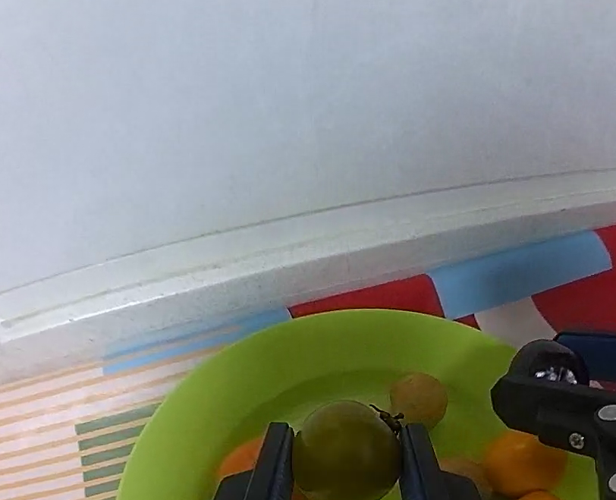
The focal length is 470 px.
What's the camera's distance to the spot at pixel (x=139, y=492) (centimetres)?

16.2 cm

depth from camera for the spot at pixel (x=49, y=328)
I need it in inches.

8.3 in

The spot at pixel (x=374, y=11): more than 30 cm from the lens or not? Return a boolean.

false

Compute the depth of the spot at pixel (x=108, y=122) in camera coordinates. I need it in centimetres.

18.2 cm

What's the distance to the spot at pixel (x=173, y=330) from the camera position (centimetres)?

23.5 cm

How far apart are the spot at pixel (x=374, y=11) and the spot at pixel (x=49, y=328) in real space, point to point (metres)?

0.217 m

